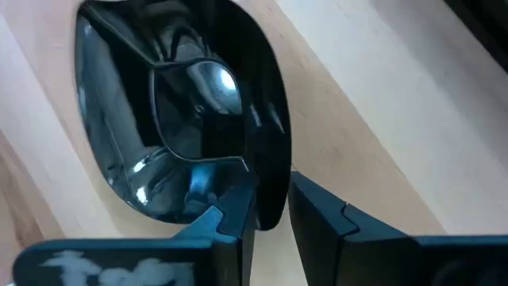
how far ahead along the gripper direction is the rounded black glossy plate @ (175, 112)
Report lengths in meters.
0.024 meters

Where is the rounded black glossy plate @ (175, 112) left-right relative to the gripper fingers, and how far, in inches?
Left 1.9 inches

